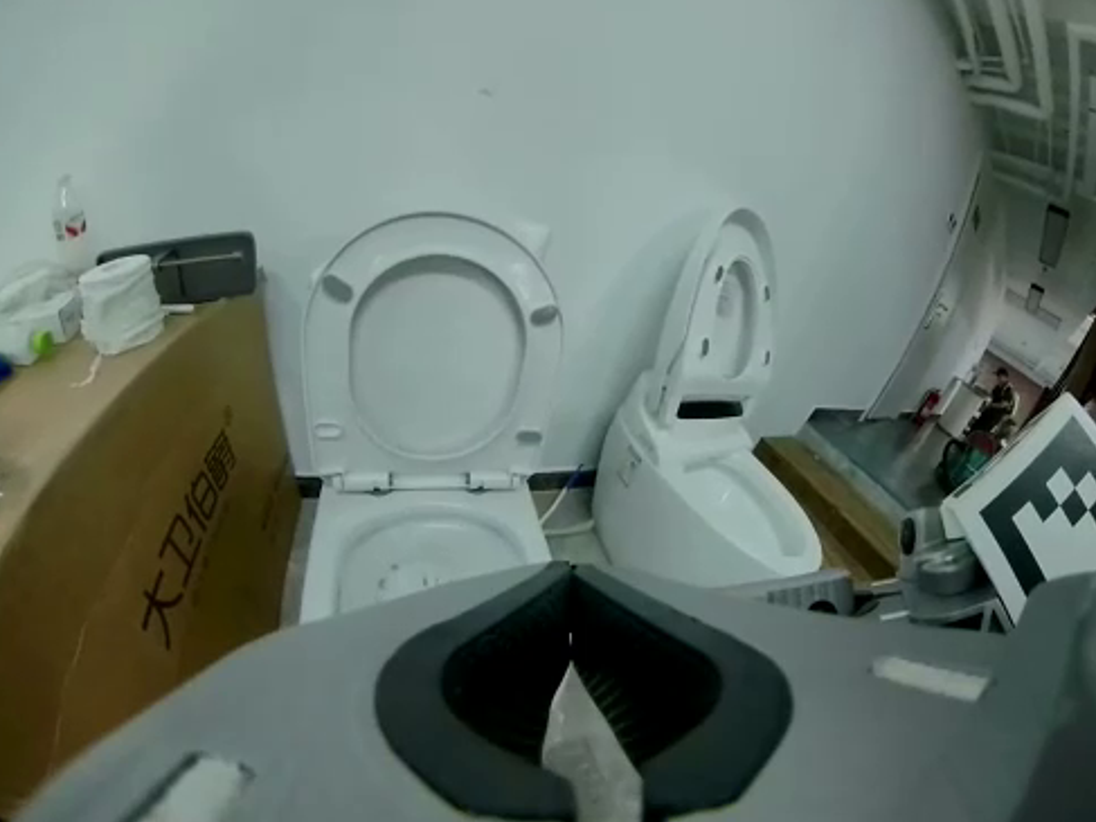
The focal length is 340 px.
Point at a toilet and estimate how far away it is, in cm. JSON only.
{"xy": [433, 320], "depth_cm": 42.2}
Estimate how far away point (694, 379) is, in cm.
74.2
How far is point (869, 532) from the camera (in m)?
1.089
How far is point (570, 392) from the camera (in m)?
0.953
